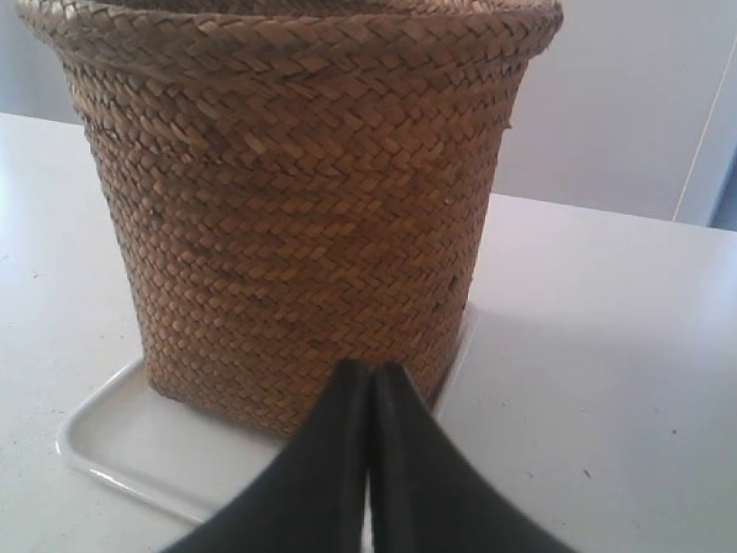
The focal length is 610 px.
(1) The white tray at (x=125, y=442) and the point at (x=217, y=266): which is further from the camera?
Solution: the white tray at (x=125, y=442)
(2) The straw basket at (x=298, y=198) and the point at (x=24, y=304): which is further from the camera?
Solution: the point at (x=24, y=304)
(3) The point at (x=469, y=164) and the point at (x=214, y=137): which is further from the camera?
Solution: the point at (x=469, y=164)
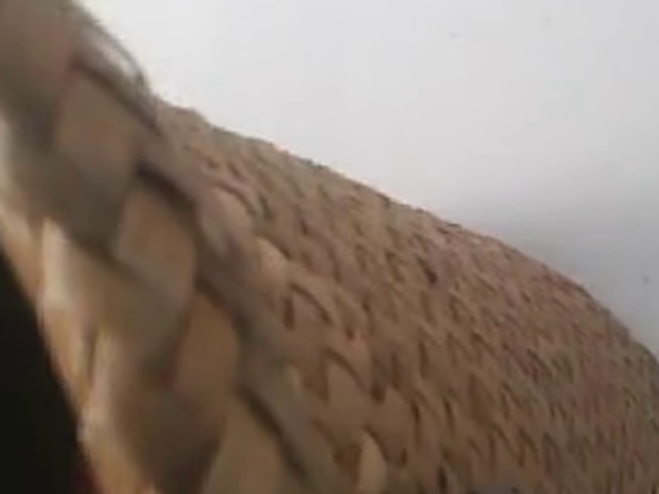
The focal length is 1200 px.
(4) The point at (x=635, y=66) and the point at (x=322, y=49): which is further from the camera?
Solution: the point at (x=322, y=49)
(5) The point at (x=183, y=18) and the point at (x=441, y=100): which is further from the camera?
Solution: the point at (x=183, y=18)
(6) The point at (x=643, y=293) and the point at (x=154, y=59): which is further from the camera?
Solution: the point at (x=154, y=59)
